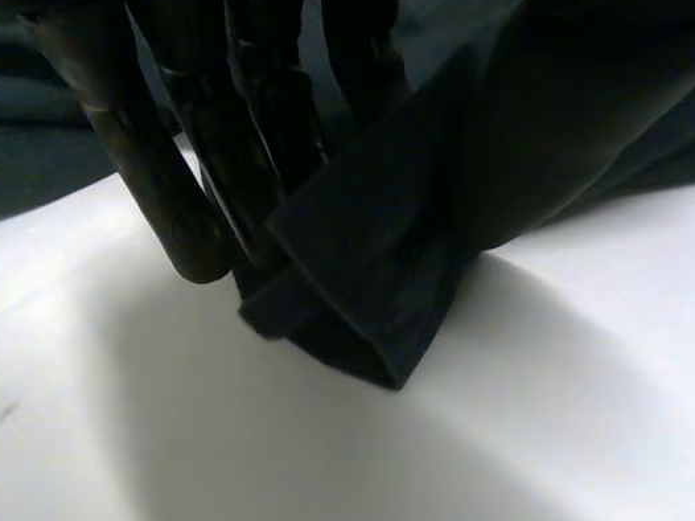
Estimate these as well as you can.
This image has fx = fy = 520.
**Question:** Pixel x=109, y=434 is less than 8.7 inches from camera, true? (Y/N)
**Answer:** Y

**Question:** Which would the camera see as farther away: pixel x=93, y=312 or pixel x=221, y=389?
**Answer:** Pixel x=93, y=312

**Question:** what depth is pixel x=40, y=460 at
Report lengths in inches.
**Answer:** Around 4.6 inches

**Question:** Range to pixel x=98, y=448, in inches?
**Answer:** Around 4.6 inches

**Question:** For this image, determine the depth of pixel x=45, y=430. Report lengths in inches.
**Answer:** Around 4.9 inches

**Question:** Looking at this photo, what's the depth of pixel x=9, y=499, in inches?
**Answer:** Around 4.4 inches

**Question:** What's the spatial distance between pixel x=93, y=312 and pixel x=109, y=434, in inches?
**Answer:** Around 1.8 inches

